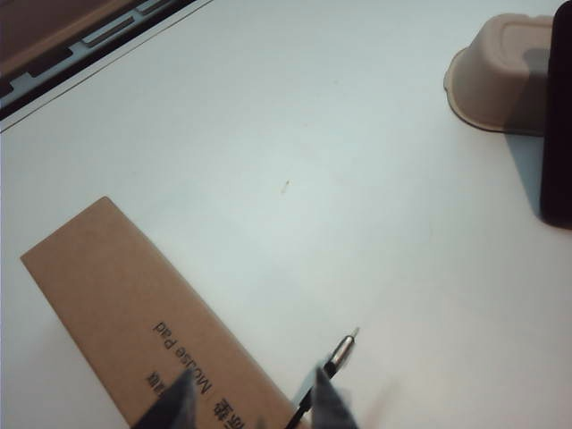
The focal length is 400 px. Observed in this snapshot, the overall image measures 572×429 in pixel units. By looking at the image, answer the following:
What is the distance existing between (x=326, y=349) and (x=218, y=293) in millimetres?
93

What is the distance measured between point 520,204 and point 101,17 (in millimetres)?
514

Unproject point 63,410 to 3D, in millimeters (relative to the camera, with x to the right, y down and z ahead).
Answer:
(-160, 135, 281)

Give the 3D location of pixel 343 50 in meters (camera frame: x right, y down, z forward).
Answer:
(0.053, -0.177, 0.436)

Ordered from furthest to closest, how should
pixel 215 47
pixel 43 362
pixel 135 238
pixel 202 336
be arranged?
pixel 215 47, pixel 43 362, pixel 135 238, pixel 202 336

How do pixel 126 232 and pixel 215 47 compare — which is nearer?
pixel 126 232

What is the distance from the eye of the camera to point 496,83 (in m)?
0.350

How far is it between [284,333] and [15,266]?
0.234 m

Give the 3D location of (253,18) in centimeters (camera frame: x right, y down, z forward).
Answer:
(-4.7, -23.1, 47.6)

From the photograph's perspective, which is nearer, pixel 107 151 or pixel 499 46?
pixel 499 46

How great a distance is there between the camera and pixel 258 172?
36.8 cm

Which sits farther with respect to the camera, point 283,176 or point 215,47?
point 215,47

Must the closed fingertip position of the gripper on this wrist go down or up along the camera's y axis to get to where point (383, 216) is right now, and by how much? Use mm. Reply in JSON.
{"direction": "up", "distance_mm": 37}

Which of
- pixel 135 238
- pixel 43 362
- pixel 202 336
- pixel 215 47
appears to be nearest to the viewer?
pixel 202 336

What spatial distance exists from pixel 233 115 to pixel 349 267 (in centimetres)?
19.5

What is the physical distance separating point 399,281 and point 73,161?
320 millimetres

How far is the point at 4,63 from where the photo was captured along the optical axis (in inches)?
18.81

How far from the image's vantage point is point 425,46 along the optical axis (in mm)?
428

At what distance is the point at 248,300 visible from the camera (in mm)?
310

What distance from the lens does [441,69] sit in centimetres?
41.0

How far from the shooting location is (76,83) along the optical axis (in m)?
0.447

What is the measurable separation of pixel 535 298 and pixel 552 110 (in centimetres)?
14.7

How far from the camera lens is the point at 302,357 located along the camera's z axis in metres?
0.286

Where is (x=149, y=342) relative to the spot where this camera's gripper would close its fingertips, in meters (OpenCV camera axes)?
(-0.073, 0.035, 0.137)

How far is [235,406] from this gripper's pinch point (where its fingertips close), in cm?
13.5

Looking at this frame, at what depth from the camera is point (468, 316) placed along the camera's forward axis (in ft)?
0.953

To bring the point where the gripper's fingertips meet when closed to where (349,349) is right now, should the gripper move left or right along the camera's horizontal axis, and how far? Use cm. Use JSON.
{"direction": "right", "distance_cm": 4.8}
